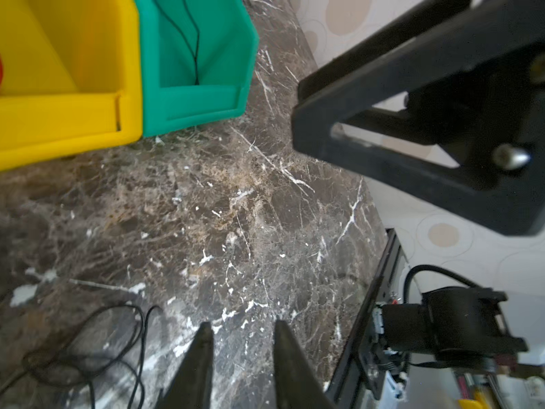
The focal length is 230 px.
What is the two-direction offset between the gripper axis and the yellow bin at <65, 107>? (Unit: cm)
left 8.8 centimeters; up 7.7 centimeters

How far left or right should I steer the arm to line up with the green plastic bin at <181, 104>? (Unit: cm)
left 4.4 centimeters

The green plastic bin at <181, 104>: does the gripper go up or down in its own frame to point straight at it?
up

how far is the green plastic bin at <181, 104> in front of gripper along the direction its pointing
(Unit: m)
approximately 0.123 meters

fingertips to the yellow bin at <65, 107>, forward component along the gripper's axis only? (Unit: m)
approximately 0.063 meters

